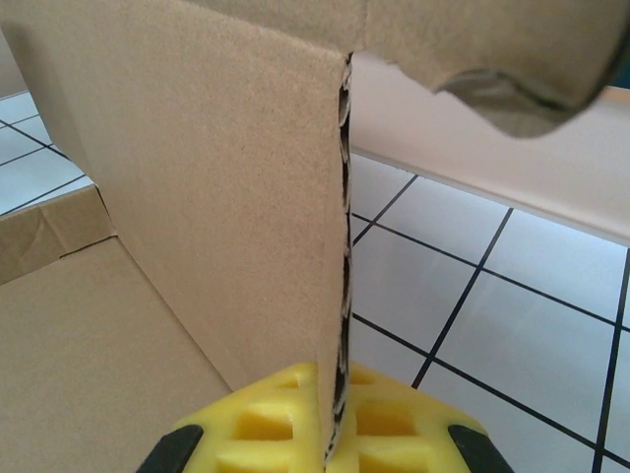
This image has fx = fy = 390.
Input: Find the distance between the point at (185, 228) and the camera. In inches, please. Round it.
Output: 6 inches
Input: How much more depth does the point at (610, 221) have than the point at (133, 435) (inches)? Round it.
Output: 6 inches
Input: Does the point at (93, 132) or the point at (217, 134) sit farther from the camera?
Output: the point at (93, 132)
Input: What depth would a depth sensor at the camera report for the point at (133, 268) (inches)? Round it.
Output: 12 inches
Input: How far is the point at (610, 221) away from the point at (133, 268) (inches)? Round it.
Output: 17 inches
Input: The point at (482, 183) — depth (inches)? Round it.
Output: 16 inches
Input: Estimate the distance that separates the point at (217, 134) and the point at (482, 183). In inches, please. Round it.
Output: 15 inches
